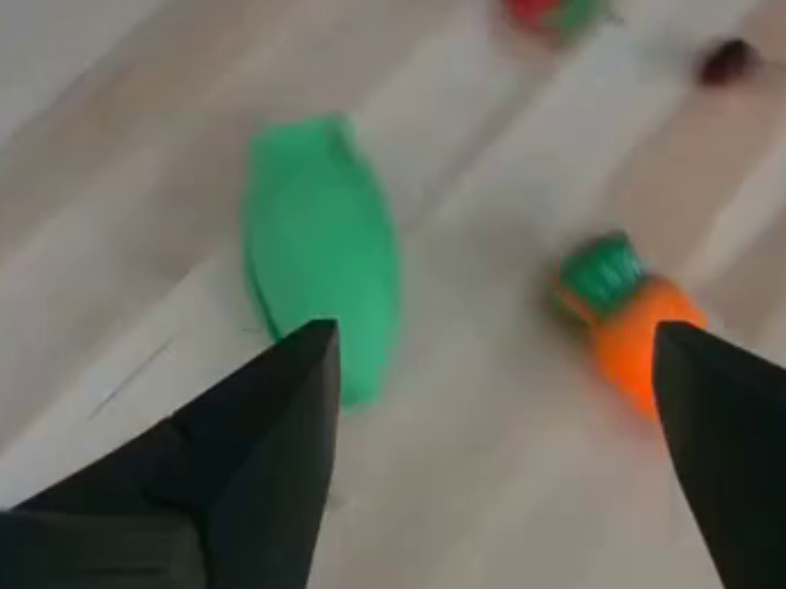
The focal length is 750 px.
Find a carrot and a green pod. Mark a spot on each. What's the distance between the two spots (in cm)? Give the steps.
Carrot: at (627, 311), depth ≈ 24.0 cm
Green pod: at (323, 252), depth ≈ 22.2 cm
Gap across the image ≈ 9.7 cm
Depth gap = 24.0 − 22.2 = 1.8 cm
Total distance = √(gap across the image² + depth gap²) = √(9.7² + 1.8²) = 9.9 cm
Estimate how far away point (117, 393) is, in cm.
23.0
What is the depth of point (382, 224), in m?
0.235
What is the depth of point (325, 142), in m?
0.230
